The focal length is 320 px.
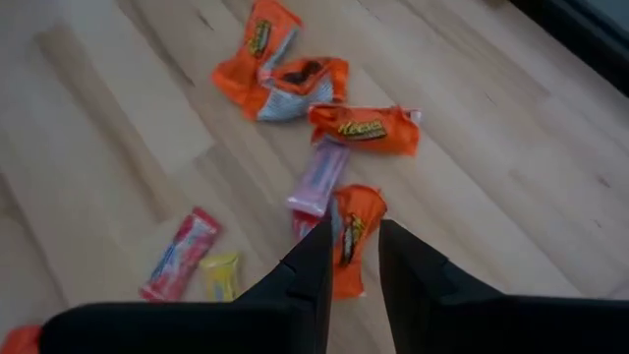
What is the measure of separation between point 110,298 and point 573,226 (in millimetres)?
297

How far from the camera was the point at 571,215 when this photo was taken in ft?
0.67

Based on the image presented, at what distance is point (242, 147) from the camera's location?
0.738 feet

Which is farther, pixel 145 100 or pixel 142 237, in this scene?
pixel 145 100

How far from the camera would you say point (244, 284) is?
0.20 m

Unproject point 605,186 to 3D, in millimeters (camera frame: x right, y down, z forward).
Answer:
(190, 5, 209)

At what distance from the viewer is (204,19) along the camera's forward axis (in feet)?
0.85

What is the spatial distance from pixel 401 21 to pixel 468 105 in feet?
0.28

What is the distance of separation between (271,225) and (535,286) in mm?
167

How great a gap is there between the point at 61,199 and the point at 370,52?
245 millimetres

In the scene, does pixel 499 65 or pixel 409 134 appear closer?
pixel 409 134

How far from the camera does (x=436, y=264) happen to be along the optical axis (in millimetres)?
72

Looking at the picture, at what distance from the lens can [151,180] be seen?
22.0cm

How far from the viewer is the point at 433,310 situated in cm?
6.1

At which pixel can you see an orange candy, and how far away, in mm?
(351, 234), 181 mm

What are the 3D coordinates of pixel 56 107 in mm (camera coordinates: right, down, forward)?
(-198, -53, 239)

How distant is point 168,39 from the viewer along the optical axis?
0.25m
